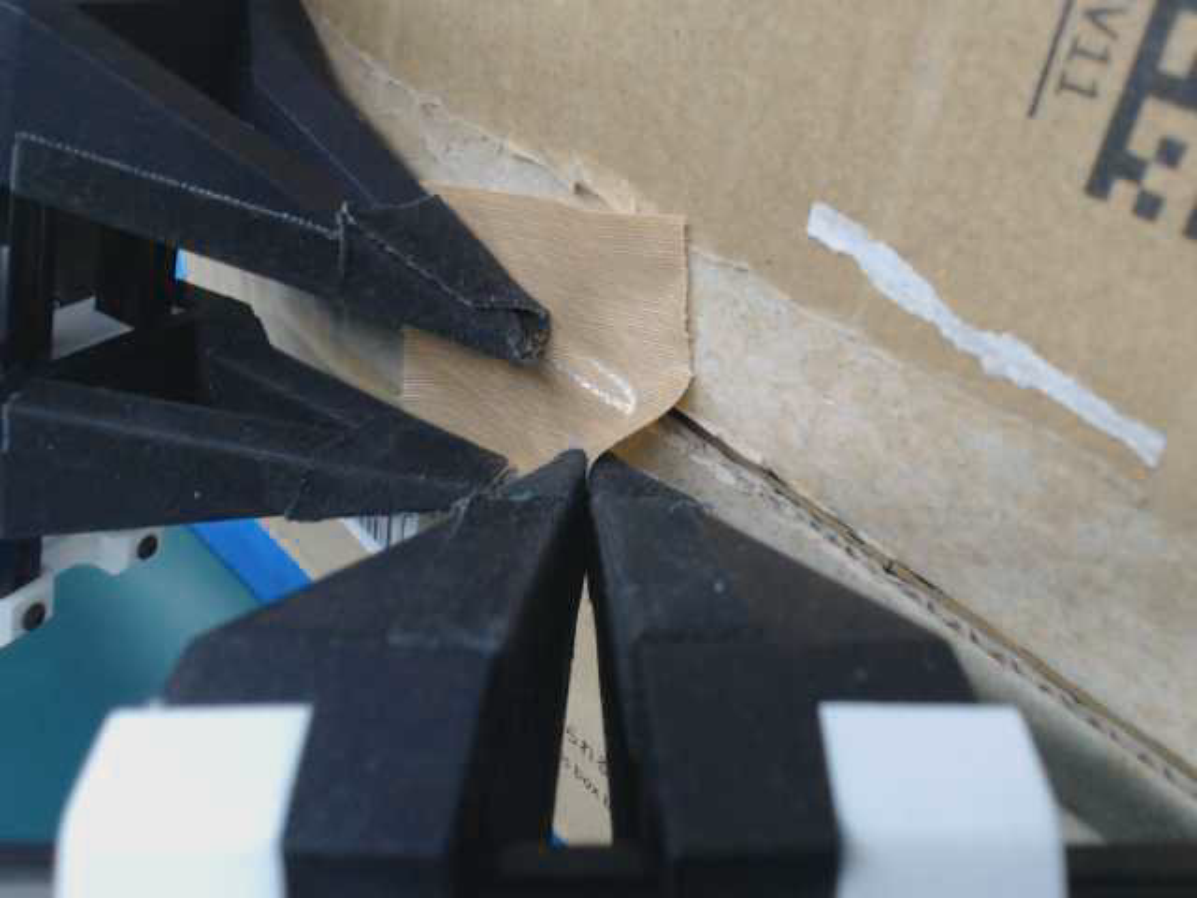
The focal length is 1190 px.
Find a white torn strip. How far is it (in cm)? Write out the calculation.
Position in the image: (973, 339)
Edges: (809, 219), (1158, 461)
Size in pixels = sqrt((1158 - 809)^2 + (461 - 219)^2) = 425 px
True size ≈ 4.2 cm
Distance = focal length * true size / size in pixels = 1190 * 4.2 / 425 = 11.8 cm
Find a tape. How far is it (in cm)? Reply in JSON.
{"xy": [578, 320], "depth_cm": 15.7}
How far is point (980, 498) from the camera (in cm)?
11.9
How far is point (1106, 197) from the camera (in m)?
0.101
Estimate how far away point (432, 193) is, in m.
0.169
